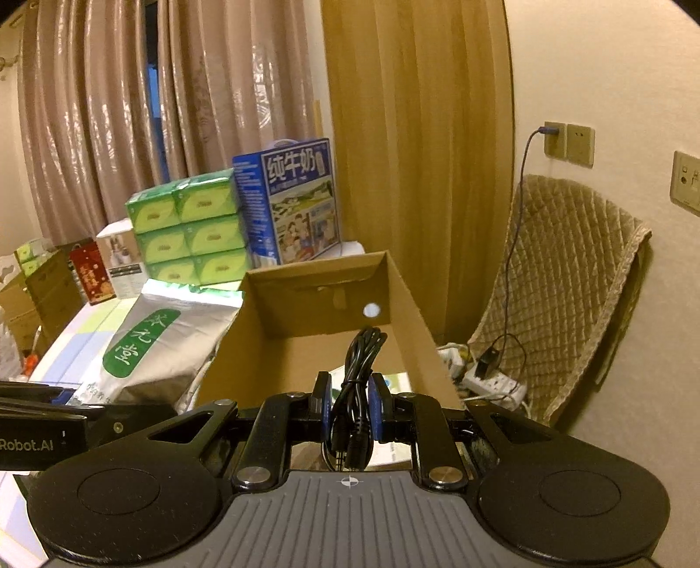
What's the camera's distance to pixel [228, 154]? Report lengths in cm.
It's roughly 142.2 centimeters from the lens.
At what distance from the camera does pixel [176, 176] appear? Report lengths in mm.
Pixel [176, 176] sits about 1392 millimeters away.
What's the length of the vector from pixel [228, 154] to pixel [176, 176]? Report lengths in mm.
About 292 millimeters.
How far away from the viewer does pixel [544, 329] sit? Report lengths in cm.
Roughly 66.7 centimeters.
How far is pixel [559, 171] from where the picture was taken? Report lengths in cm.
Pixel [559, 171] sits about 62.2 centimeters away.
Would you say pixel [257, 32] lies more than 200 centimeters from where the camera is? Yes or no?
No.
